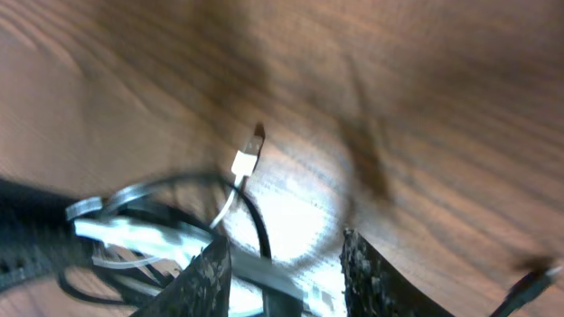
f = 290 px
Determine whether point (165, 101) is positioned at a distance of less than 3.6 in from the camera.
No.

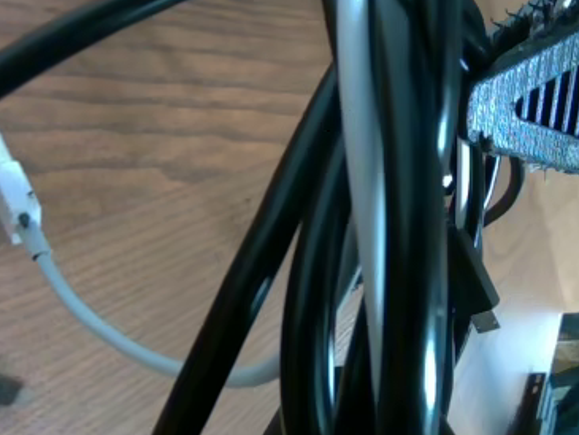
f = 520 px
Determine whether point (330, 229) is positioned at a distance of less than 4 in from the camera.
Yes.

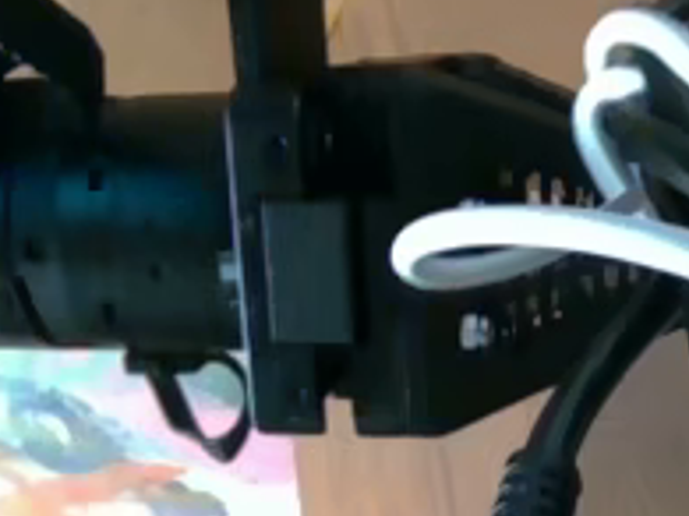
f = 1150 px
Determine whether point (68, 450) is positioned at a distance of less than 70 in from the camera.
Yes.

